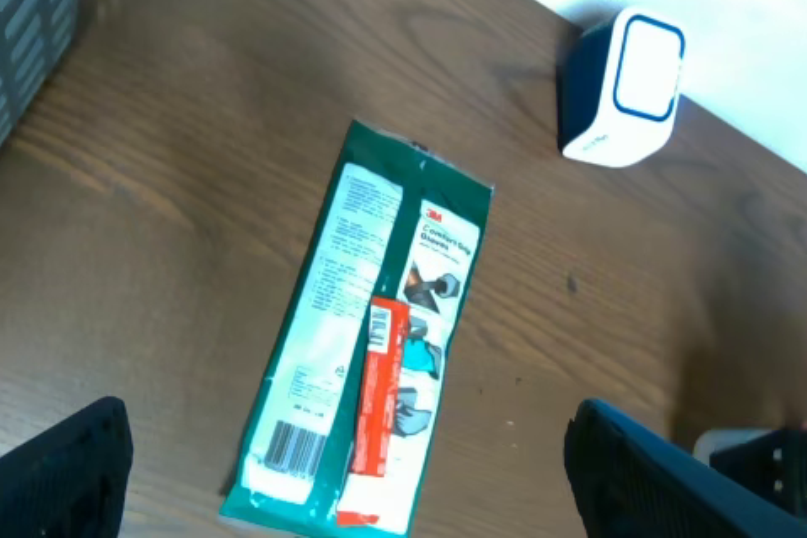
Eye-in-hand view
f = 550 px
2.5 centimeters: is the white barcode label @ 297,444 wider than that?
yes
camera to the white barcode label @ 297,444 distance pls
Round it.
37 centimeters
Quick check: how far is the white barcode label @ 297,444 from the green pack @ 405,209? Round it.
19 centimeters
